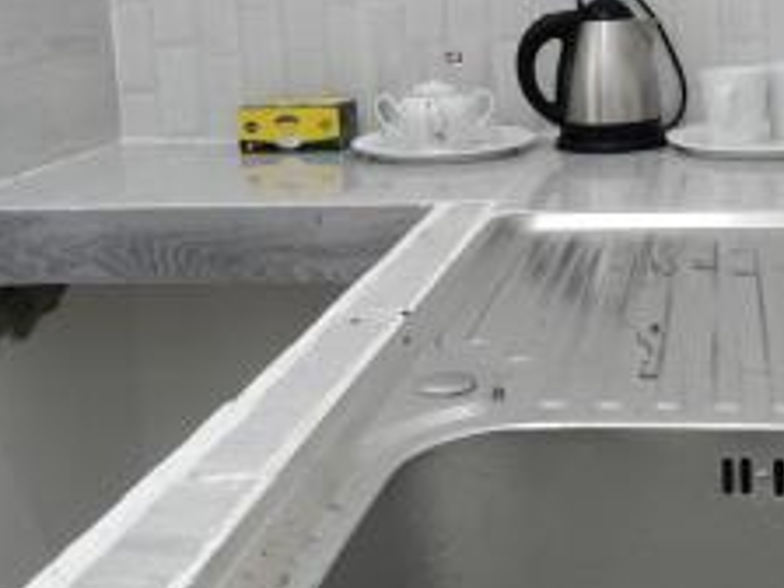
| lens-to-yellow box @ x=295, y=127 distance (feet) | 7.1 |
| range the yellow box @ x=295, y=127 to the electric kettle @ x=596, y=78 (feet) | 1.2 |
| farther one between the point at x=715, y=509 and the electric kettle @ x=596, y=78 | electric kettle @ x=596, y=78 |
| the white saucer @ x=771, y=148 vs the point at x=677, y=575 nearer camera | point at x=677, y=575 |
